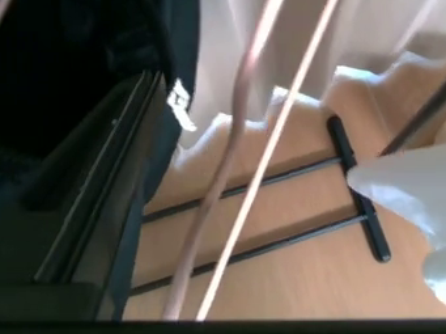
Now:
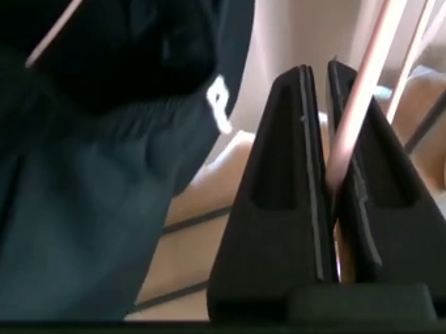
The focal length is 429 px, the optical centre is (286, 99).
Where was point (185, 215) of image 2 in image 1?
[165, 203]
